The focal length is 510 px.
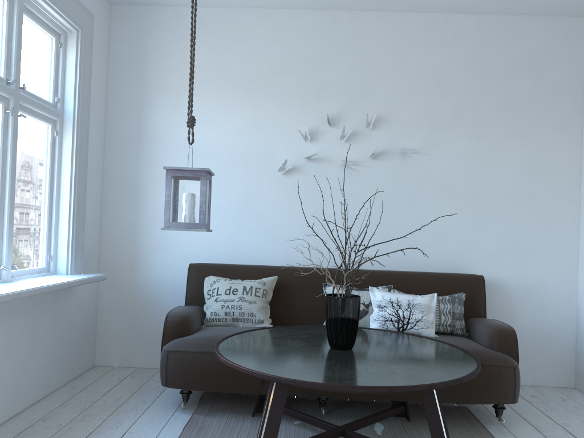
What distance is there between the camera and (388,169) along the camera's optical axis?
12.7 feet

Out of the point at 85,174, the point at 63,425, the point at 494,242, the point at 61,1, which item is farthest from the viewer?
the point at 494,242

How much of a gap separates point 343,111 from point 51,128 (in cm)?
205

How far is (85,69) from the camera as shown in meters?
3.41

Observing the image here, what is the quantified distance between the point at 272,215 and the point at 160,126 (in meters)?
1.11

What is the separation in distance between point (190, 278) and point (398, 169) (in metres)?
1.76

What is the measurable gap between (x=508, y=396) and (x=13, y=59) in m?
3.34

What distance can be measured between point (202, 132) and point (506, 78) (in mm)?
2364

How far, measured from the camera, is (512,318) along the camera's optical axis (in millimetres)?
3825

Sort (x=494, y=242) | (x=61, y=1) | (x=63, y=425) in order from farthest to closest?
(x=494, y=242), (x=61, y=1), (x=63, y=425)

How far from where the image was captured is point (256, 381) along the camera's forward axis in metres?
2.88

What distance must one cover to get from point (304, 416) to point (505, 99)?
2.77 m

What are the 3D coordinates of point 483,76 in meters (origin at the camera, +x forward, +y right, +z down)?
(3.85, 1.46, -1.16)

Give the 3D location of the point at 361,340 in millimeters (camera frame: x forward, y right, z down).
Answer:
(2806, 385, 621)

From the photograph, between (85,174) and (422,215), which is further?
(422,215)

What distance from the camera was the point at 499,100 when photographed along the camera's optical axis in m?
3.85

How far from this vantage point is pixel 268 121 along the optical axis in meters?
3.90

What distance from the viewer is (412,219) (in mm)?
3855

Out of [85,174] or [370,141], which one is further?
[370,141]

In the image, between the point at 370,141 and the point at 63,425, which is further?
the point at 370,141

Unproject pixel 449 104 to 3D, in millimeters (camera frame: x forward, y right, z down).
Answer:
(3860, 1204, -944)

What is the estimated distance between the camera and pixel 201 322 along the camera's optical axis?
11.2 ft

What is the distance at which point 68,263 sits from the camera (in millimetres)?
3307
